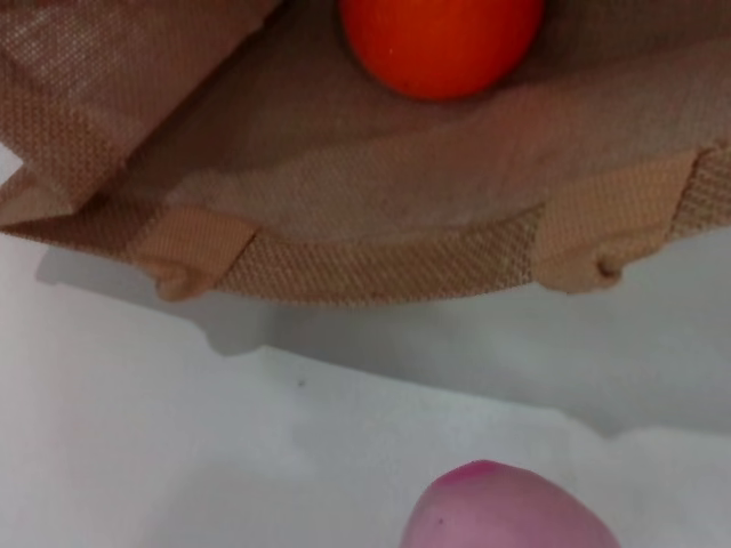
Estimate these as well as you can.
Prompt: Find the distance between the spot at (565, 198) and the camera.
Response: 0.179 m

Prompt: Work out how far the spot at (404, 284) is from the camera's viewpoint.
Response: 0.211 m

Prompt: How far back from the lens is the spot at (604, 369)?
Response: 0.264 m

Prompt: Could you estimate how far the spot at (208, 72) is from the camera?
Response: 0.275 m

